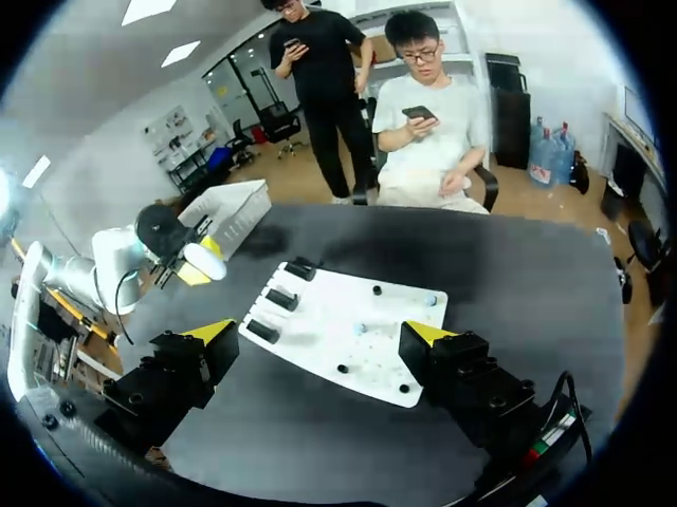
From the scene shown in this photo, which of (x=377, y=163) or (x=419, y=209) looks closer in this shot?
(x=419, y=209)

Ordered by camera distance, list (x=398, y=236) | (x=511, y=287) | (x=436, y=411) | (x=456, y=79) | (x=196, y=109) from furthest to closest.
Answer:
(x=196, y=109)
(x=456, y=79)
(x=398, y=236)
(x=511, y=287)
(x=436, y=411)

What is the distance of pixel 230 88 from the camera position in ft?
11.315

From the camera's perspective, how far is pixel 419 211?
403 millimetres

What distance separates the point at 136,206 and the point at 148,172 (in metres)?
0.628

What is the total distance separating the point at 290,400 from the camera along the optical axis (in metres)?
0.244

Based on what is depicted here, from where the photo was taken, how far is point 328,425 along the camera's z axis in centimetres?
20.8

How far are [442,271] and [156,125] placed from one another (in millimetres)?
4618

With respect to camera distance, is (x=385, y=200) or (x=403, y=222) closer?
(x=403, y=222)

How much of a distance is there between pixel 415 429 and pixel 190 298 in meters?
0.523

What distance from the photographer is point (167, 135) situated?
2967mm

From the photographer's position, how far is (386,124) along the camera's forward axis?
32.39 inches

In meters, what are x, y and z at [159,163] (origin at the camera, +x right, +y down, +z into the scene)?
(-2.995, -1.496, 2.983)

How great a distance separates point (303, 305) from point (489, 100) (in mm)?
2067

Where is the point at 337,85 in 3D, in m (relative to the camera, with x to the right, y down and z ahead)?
(0.067, -0.936, 1.050)

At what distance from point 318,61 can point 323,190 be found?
125.7cm

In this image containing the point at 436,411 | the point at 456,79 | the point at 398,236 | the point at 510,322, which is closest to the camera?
the point at 436,411

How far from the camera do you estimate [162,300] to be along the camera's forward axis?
0.505m

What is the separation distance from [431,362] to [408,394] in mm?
185

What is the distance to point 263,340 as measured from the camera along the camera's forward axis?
32.0cm

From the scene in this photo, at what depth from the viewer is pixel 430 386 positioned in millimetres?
69

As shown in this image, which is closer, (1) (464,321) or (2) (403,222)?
(1) (464,321)

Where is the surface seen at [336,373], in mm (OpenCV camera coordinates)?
(13, 160, 250)
